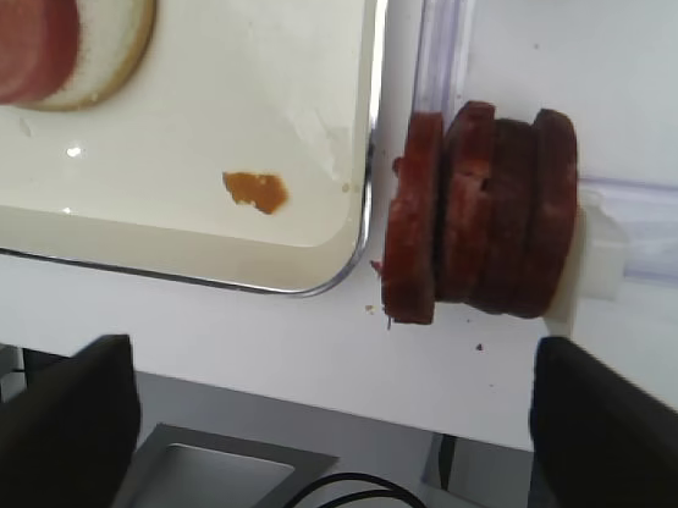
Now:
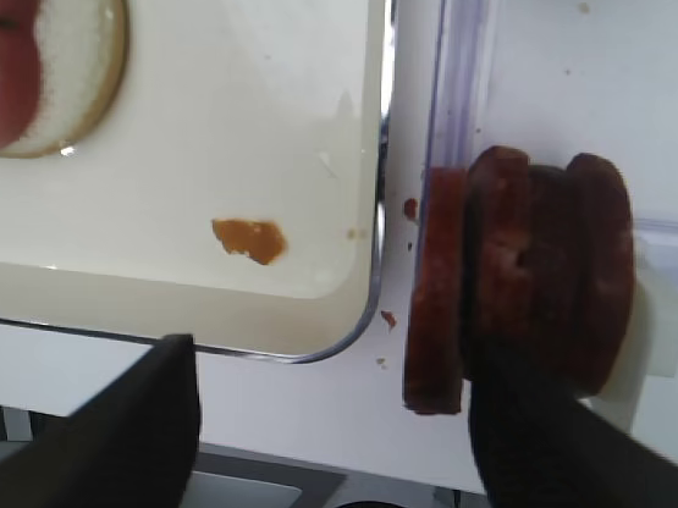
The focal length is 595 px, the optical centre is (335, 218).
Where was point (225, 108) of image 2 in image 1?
[238, 71]
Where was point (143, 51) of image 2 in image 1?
[169, 19]
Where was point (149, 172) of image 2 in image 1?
[168, 128]
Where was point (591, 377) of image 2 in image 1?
[541, 292]
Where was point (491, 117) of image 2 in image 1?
[470, 86]
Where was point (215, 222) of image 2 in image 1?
[226, 175]
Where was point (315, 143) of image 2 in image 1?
[316, 104]
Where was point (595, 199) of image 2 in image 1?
[548, 140]
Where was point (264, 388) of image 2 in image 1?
[262, 332]
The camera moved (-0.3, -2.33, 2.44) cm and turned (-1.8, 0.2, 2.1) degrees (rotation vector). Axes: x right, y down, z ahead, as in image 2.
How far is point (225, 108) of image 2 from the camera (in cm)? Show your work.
Match in image 1: (238, 71)
Lens distortion: small
Without the rotation = (238, 71) rotated by (1.8, -0.2, -2.1) degrees = (229, 55)
Parallax in y = 55 - 108 = -53 px
Pixels from centre = 55 - 218 = -163 px
Depth = (focal length · move down - pixels from centre · move ahead) / parallax = (595 · (-2.33) - (-163) · 2.44) / (-53) = (-1386.35 - (-397.72)) / (-53) = -988.63 / (-53) = 18.7 cm
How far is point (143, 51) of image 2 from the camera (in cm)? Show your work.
Match in image 1: (169, 19)
Lens distortion: small
Without the rotation = (169, 19) rotated by (1.8, -0.2, -2.1) degrees = (157, 4)
Parallax in y = 4 - 51 = -47 px
Pixels from centre = 4 - 218 = -214 px
Depth = (focal length · move down - pixels from centre · move ahead) / parallax = (595 · (-2.33) - (-214) · 2.44) / (-47) = (-1386.35 - (-522.16)) / (-47) = -864.19 / (-47) = 18.4 cm
